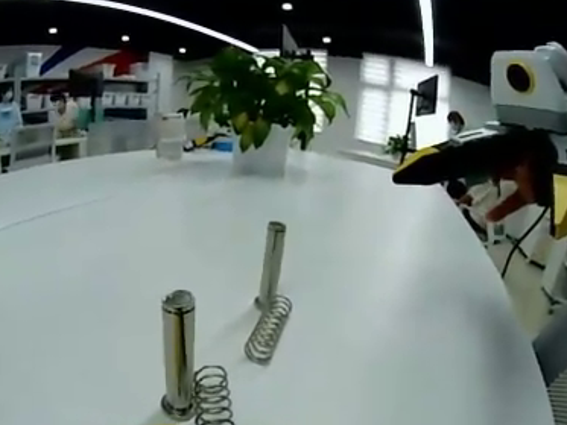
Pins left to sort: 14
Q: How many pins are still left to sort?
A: 14 pins
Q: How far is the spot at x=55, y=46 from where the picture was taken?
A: 165.8 inches.
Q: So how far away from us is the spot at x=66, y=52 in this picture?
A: 174.4 inches.
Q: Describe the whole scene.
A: Two shiny metal pins stand on a large white table, each with a coiled spring beside it, and a leafy potted plant sits farther back. A white, black and yellow device reaches in from the right. Behind the table is a bright room with shelves, windows with blinds and a few people.
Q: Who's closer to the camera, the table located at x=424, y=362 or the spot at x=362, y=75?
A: The table located at x=424, y=362.
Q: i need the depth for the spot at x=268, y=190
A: 23.8 inches.
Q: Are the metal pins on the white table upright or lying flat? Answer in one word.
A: Upright
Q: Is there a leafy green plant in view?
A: Yes, there is.
